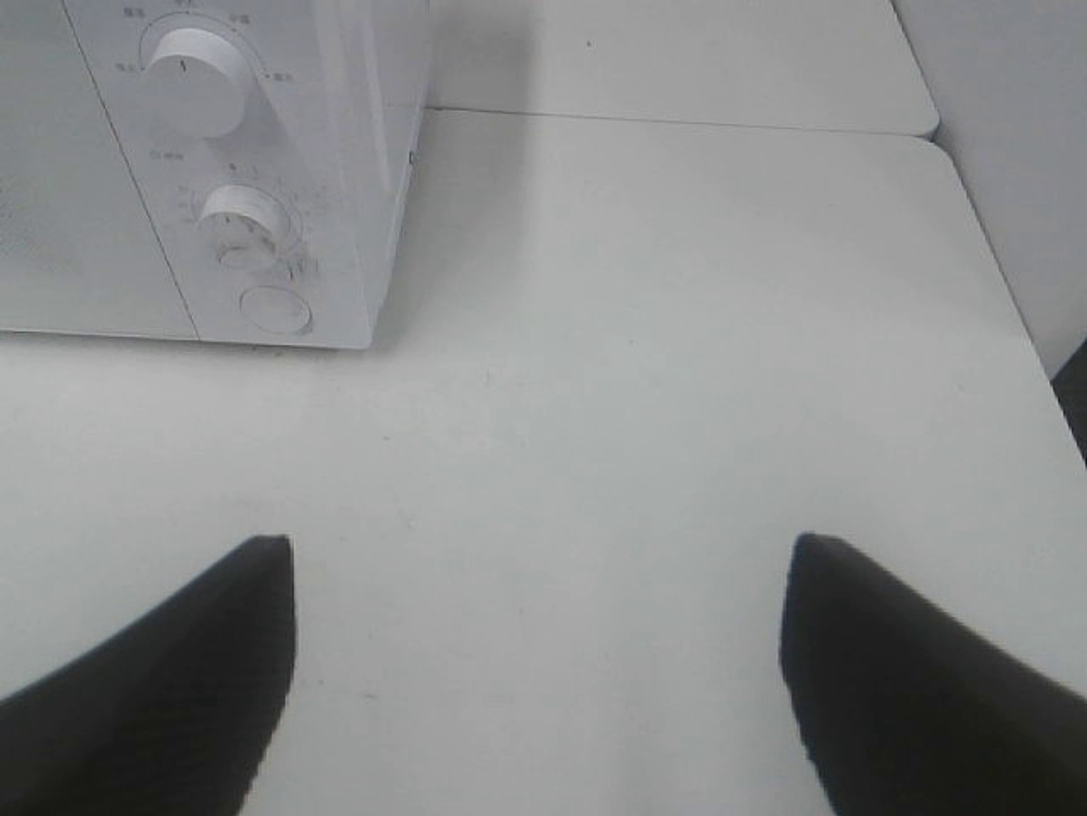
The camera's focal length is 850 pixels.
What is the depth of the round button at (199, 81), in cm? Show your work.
True size ≈ 4.0 cm
Opposite edges: (180, 131), (218, 36)
Apparent size = √((218 - 180)² + (131 - 36)²) = 102 px
Depth = focal length × true size / apparent size = 850 × 4.0 / 102 = 33.3 cm
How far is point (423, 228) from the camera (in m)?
0.551
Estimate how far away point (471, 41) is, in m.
0.682
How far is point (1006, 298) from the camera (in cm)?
54.2
